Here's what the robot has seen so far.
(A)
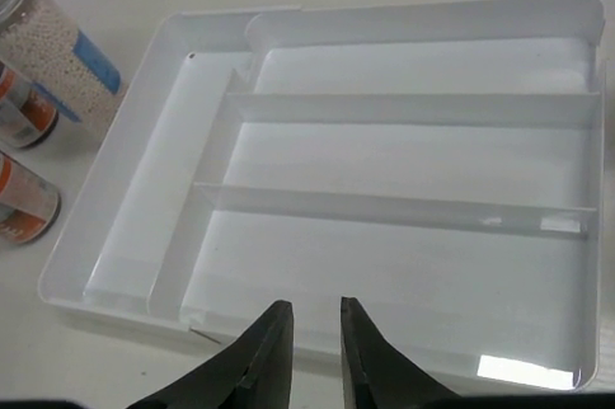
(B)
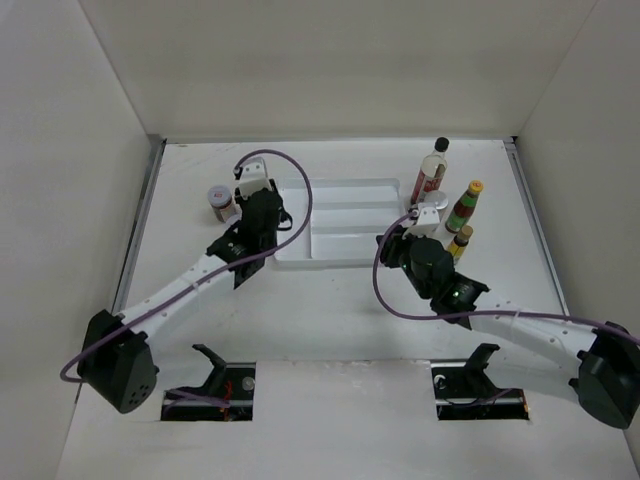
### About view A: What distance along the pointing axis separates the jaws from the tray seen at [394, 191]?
6.8 in

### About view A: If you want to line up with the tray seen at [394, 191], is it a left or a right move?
right

